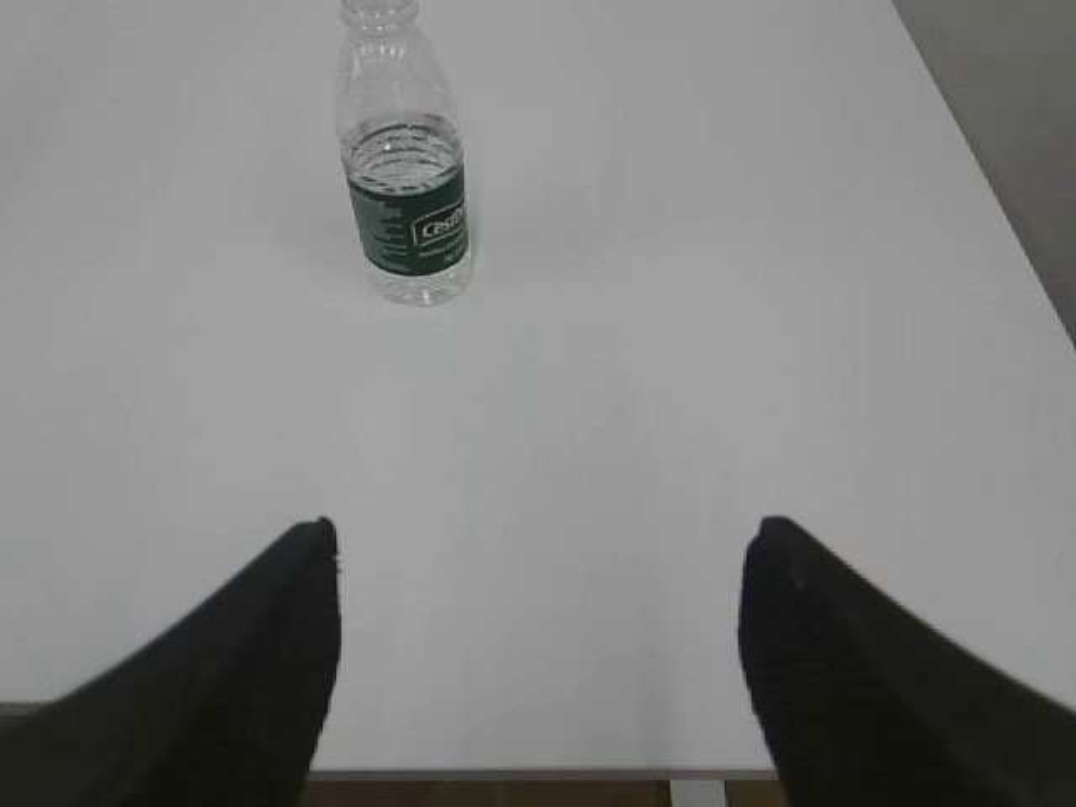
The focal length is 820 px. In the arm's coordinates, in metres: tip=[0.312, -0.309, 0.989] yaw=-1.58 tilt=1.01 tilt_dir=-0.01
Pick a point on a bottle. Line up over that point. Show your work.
Bottle: at (407, 158)
Going straight down, the gripper lands at: (523, 779)
Offset right in the picture ≈ -0.052 m
Offset up in the picture ≈ 0.253 m
Picture right, in the arm's axes = (cos(yaw), sin(yaw)) = (cos(-1.58), sin(-1.58)) = (-0.009, -1.000)
Picture up, in the arm's axes = (-sin(yaw), cos(yaw)) = (1.000, -0.009)
Move = offset right · picture right + offset up · picture up = -0.052 · (-0.009, -1.000) + 0.253 · (1.000, -0.009) = (0.253, 0.050) m
Target = tip + move = (0.312, -0.309) + (0.253, 0.050) = (0.565, -0.259) m
Distance to move = √(0.253² + 0.050²) = 0.258 m
Already lined up (within 0.02 m)? 0.258 ≥ 0.02, so no
